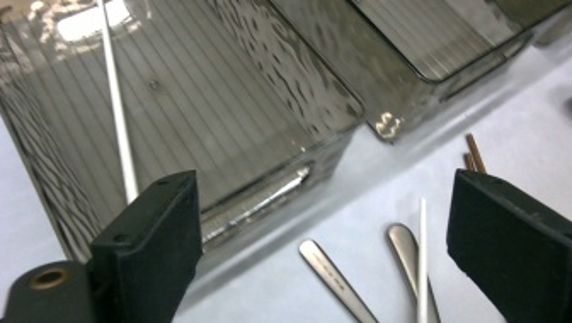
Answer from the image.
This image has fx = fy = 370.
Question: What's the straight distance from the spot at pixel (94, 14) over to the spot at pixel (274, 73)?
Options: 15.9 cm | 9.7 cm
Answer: 15.9 cm

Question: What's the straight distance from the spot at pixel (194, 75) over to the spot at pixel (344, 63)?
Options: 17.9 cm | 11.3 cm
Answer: 11.3 cm

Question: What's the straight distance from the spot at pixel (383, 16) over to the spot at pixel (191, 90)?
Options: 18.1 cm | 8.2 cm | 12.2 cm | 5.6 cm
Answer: 18.1 cm

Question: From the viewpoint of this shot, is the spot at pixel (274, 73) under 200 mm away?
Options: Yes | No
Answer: No

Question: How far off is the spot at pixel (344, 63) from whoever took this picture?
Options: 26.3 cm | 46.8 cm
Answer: 26.3 cm

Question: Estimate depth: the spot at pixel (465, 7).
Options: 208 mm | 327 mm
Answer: 327 mm

